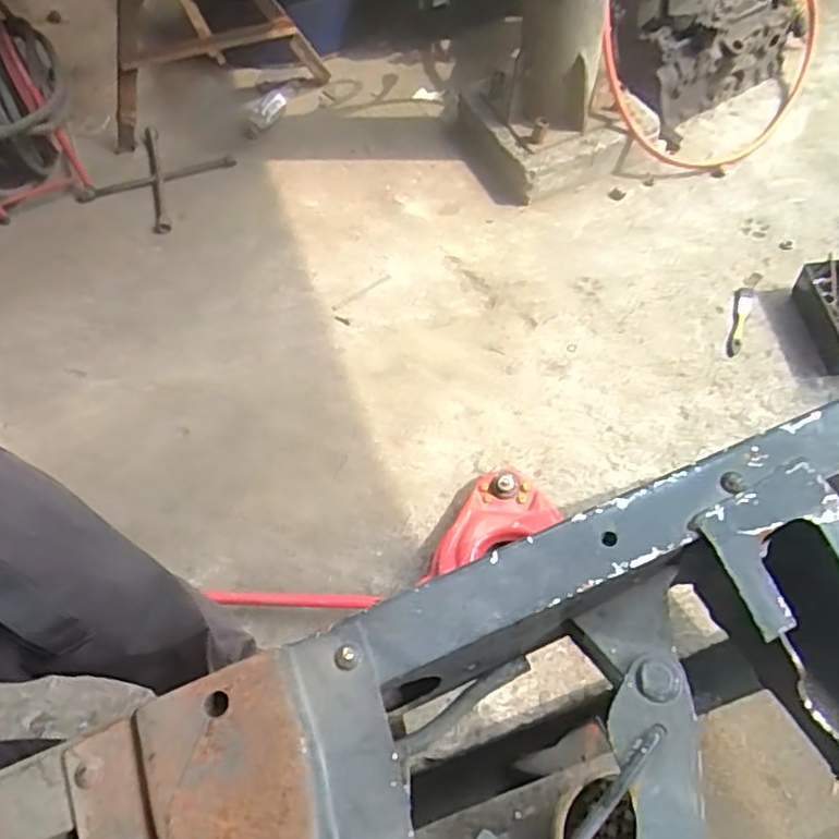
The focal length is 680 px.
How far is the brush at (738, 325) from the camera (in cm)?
132.8
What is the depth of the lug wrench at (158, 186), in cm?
162.2
